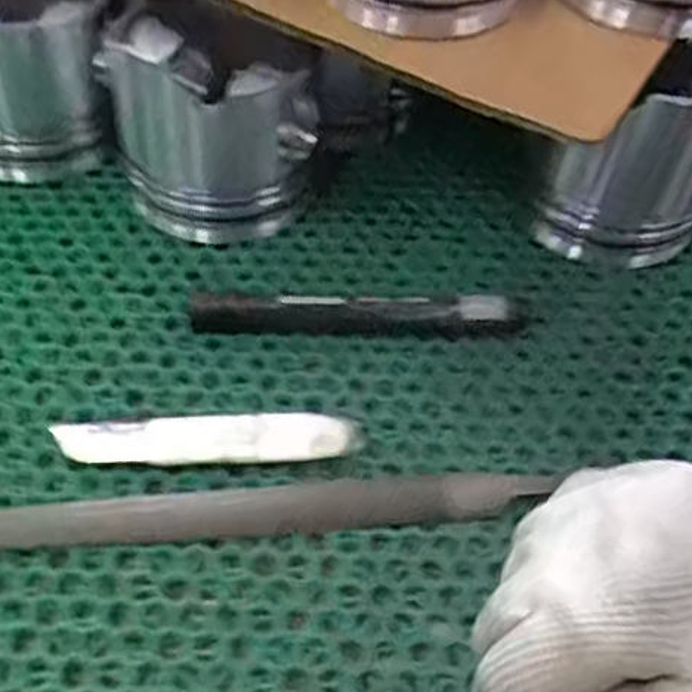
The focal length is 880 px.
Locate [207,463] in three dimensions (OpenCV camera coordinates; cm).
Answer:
(-5.2, 4.4, 32.9)

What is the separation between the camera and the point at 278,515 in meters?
0.321

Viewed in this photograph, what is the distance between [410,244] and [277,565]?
18.4 centimetres

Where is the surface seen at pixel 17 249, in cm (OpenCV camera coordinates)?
(-15.2, -4.5, 40.5)

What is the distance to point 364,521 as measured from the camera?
0.324m

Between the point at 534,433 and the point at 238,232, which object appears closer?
the point at 534,433

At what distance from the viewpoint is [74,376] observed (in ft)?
1.172

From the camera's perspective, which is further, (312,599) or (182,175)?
(182,175)

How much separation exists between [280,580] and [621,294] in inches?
8.61

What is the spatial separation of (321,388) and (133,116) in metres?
0.141

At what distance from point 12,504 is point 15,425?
0.121ft

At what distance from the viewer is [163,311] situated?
0.384 m

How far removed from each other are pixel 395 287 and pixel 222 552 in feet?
0.511

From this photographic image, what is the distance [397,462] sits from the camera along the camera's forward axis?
344 mm

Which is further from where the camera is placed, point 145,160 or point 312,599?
point 145,160

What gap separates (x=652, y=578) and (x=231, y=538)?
0.152 metres

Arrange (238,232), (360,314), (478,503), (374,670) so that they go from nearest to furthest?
(374,670) → (478,503) → (360,314) → (238,232)

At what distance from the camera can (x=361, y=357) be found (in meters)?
0.379

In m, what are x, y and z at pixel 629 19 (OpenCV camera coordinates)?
(0.119, -0.137, 0.387)

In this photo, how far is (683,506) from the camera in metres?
0.244

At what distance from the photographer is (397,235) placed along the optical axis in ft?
1.422

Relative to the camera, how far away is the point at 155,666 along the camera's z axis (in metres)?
0.280

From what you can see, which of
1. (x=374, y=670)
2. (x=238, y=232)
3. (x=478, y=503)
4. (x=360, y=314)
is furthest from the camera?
(x=238, y=232)
